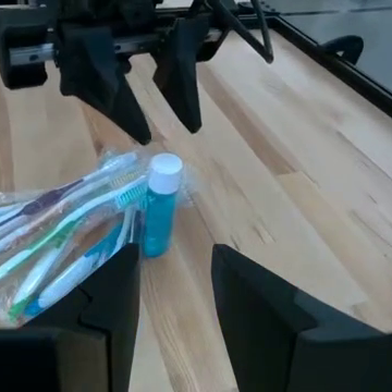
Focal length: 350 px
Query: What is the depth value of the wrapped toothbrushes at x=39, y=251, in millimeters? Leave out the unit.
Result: 251
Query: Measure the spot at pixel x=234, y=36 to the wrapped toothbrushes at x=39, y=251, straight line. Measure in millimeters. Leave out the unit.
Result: 565
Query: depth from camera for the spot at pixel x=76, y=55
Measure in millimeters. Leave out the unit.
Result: 224
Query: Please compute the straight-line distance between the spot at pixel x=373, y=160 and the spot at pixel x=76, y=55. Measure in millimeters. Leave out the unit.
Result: 366
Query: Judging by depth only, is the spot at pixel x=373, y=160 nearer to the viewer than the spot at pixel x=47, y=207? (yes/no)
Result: no
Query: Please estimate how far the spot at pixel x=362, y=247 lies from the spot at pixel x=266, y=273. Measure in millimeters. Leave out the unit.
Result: 295
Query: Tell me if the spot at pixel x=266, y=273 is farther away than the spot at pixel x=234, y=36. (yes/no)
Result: no
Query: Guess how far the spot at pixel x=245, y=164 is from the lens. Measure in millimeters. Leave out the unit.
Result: 404
